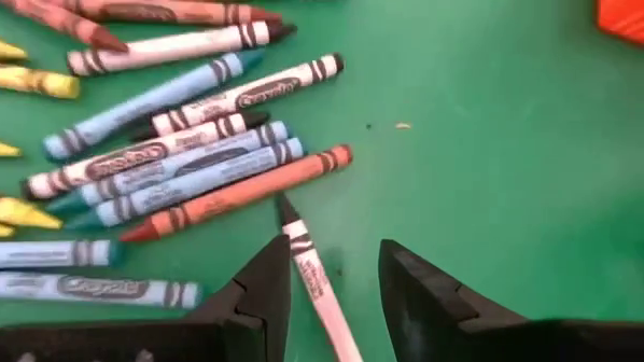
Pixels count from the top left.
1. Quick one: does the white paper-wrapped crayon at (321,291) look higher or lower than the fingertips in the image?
lower
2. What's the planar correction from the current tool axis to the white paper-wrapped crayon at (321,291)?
0.3 cm left / 2.3 cm down
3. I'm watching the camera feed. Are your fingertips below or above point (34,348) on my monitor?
above
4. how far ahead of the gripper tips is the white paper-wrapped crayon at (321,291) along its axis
1.4 cm
